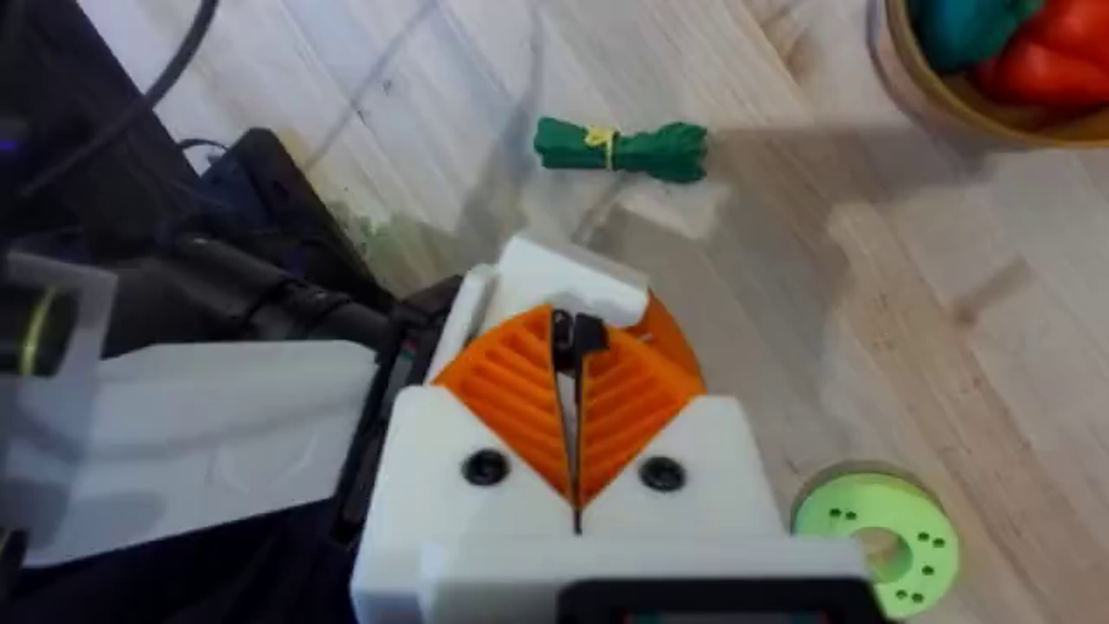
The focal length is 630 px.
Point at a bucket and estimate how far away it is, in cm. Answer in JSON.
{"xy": [938, 96], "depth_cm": 25.6}
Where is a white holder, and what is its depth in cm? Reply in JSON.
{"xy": [555, 274], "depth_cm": 21.4}
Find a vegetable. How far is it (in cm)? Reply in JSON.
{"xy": [619, 148], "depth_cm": 35.8}
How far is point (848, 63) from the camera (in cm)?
34.1
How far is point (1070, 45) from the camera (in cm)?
26.4
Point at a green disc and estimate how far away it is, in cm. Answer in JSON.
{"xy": [875, 531], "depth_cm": 38.0}
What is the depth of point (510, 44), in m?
0.383
